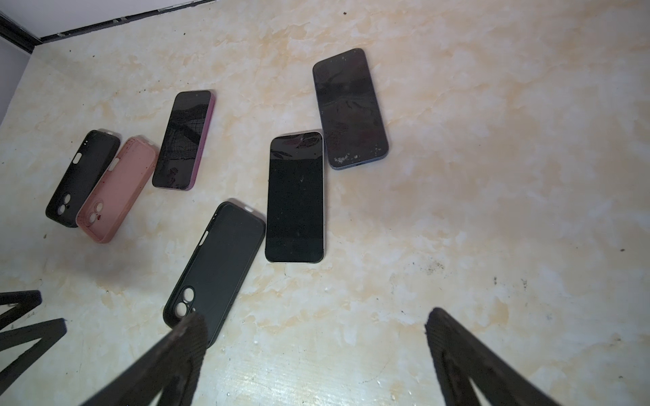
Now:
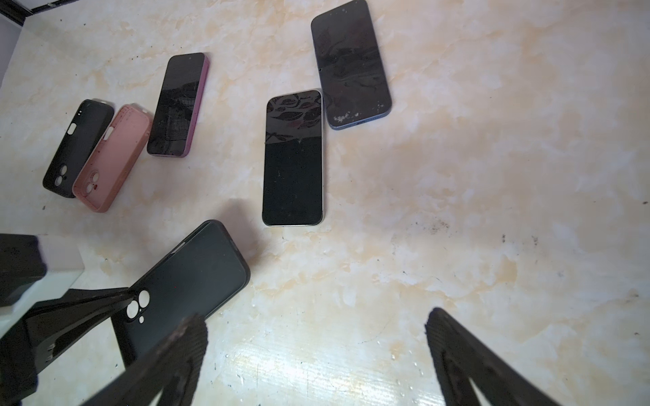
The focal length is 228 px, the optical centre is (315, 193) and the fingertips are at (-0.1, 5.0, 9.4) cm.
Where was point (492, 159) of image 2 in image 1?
[482, 204]
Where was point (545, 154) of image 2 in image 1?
[530, 201]
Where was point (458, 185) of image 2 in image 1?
[451, 227]
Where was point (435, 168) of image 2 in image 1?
[430, 210]
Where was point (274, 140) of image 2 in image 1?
[277, 176]
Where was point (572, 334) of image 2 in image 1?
[562, 376]
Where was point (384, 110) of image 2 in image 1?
[381, 153]
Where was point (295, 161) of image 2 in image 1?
[297, 197]
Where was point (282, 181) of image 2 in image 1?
[285, 218]
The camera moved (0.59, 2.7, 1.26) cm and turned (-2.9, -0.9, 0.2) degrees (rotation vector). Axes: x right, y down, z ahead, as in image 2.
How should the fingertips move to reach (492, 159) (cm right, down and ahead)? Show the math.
Same point in image 1: (482, 204)
Lens distortion: small, but non-square pixels can throw off triangulation
Depth ≈ 20.9 cm
Right of the camera ≈ 16.3 cm
Down from the camera ≈ -2.9 cm
Offset = (right, down, depth) - fingertips = (16.3, -2.9, 20.9) - (-0.1, 5.0, 9.4) = (16.4, -7.9, 11.5) cm
Between the fingers? no
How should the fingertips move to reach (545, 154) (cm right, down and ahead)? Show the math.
Same point in image 1: (530, 201)
Lens distortion: small, but non-square pixels can throw off triangulation
Depth ≈ 19.8 cm
Right of the camera ≈ 20.1 cm
Down from the camera ≈ -3.1 cm
Offset = (right, down, depth) - fingertips = (20.1, -3.1, 19.8) - (-0.1, 5.0, 9.4) = (20.2, -8.1, 10.4) cm
Between the fingers? no
